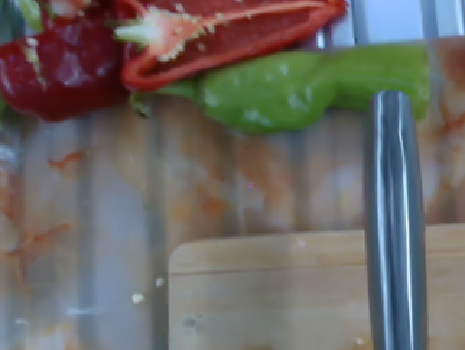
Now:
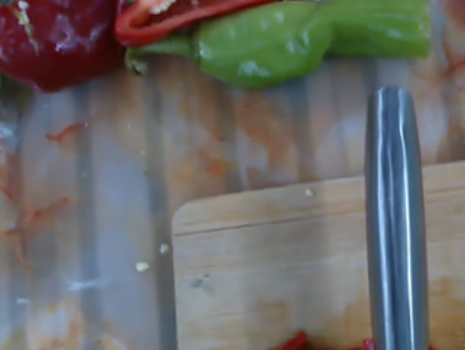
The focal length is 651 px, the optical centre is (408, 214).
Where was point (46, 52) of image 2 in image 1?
[53, 88]
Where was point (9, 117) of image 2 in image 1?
[12, 140]
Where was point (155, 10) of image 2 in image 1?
[163, 58]
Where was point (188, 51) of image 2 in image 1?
[193, 95]
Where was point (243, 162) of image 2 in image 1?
[240, 203]
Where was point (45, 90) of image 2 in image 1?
[49, 121]
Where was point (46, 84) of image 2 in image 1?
[50, 116]
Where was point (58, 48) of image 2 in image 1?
[65, 85]
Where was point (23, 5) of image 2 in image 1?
[32, 42]
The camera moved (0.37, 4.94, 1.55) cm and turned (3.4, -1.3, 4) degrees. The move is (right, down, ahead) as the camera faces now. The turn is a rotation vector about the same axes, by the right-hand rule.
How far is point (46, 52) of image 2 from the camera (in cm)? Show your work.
In image 1: (53, 88)
Lens distortion: small
Corrected for the turn = (53, 88) rotated by (-3.4, 1.3, -4) degrees = (68, 153)
Parallax in y = 153 - 52 = 101 px
Pixels from centre = 153 - 214 = -61 px
Depth = (focal length * move down - pixels from centre * move ahead) / parallax = (651 * 4.94 - (-61) * 1.55) / 101 = (3215.94 - (-94.55)) / 101 = 3310.49 / 101 = 32.8 cm
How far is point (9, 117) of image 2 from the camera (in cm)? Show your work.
In image 1: (12, 140)
Lens distortion: small
Corrected for the turn = (12, 140) rotated by (-3.4, 1.3, -4) degrees = (31, 206)
Parallax in y = 206 - 117 = 89 px
Pixels from centre = 206 - 214 = -8 px
Depth = (focal length * move down - pixels from centre * move ahead) / parallax = (651 * 4.94 - (-8) * 1.55) / 89 = (3215.94 - (-12.4)) / 89 = 3228.34 / 89 = 36.3 cm
